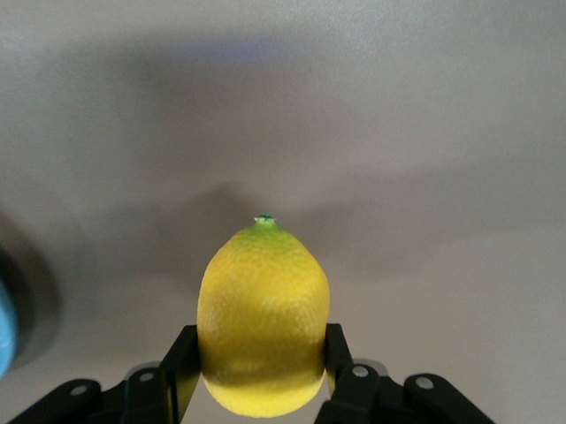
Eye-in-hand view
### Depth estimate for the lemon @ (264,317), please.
13.7 cm

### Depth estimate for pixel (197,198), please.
22.6 cm

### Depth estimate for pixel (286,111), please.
20.2 cm

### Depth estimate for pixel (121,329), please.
27.8 cm

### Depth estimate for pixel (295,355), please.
14.0 cm

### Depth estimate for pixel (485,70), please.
19.3 cm

